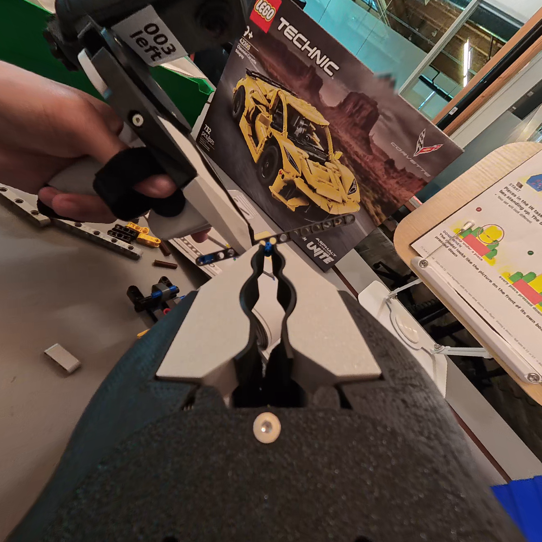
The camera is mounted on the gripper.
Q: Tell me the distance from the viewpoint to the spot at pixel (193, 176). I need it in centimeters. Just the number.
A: 13.3
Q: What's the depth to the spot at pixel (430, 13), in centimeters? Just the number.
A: 296.6
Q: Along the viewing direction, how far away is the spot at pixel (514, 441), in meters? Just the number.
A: 0.448
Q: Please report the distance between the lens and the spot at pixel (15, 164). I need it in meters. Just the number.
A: 0.146
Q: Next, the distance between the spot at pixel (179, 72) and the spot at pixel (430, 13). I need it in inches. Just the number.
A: 179.9
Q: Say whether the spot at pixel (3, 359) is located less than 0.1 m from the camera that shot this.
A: No.
